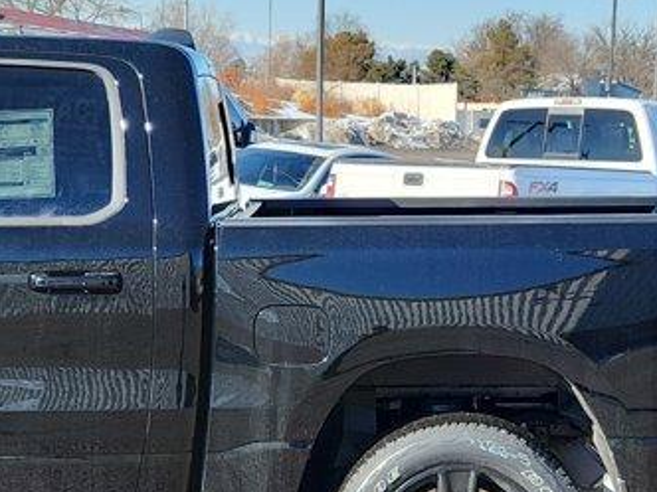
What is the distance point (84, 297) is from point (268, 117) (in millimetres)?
39210

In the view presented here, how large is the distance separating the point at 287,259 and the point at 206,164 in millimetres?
434

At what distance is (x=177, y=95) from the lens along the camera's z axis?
4129mm

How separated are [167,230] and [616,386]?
149cm

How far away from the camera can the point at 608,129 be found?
41.0ft

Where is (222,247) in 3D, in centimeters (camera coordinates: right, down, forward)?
(-33, 1, 396)

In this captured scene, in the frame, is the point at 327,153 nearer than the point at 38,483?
No

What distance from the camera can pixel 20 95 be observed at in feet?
13.5

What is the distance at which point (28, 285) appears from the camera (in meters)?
3.93

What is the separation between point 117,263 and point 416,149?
46123mm

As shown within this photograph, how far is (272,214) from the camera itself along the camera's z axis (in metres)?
5.16

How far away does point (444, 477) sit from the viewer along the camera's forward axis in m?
4.06

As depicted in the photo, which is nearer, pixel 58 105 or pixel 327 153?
pixel 58 105

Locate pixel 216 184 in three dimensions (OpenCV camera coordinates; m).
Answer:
(-0.38, -0.21, 4.44)

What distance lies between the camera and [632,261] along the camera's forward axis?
155 inches

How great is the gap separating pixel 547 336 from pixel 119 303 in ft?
4.35

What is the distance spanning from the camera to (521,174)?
10684 millimetres

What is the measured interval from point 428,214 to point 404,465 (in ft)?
4.57

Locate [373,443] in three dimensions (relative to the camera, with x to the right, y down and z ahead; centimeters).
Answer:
(15, 68, 434)

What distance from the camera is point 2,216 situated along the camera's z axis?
13.2 ft
